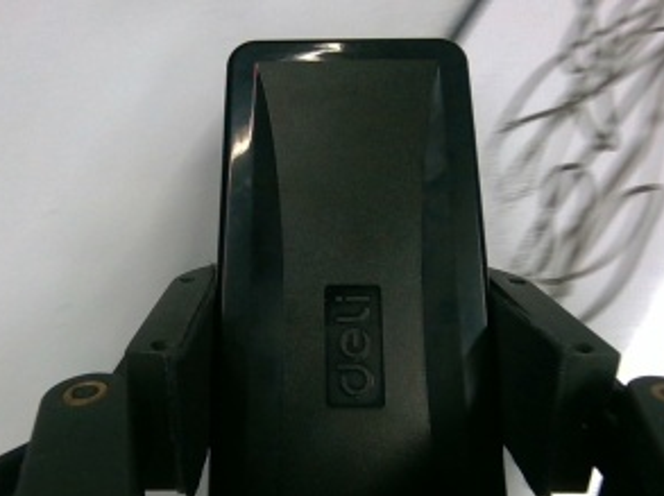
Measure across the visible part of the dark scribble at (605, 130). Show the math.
Actual size ≈ 3.7 cm
Opposite edges: (519, 91), (659, 155)
Size in the image = √((659 − 519)² + (155 − 91)²) = 154 px
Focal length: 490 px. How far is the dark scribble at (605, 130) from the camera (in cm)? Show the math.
Depth = focal length × actual size ÷ size in the image = 490 × 3.7 ÷ 154 = 11.8 cm
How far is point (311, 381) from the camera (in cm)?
7.4
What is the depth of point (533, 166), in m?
0.121
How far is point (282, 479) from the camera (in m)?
0.072
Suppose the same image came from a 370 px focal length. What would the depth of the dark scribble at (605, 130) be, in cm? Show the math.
Depth = focal length × actual size ÷ size in the image = 370 × 3.7 ÷ 154 = 8.9 cm
